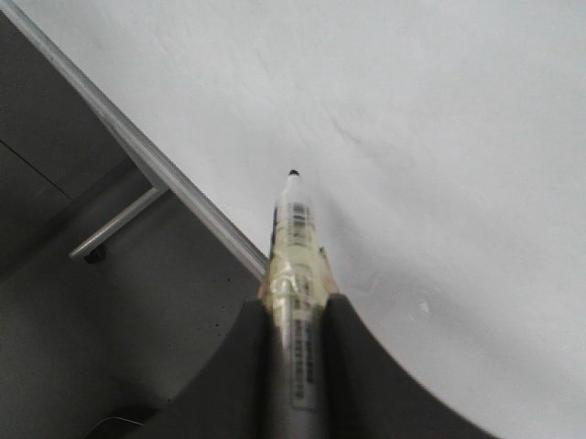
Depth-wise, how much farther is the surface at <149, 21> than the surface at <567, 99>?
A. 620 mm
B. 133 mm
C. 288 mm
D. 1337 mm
B
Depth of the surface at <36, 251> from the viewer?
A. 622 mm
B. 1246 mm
B
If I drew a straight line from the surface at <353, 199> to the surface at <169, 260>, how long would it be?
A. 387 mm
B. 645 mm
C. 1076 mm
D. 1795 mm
C
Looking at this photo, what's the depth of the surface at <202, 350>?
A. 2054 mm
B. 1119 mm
B
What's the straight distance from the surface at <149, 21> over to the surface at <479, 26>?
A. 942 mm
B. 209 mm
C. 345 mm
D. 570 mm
B
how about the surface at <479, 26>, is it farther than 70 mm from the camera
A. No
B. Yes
B
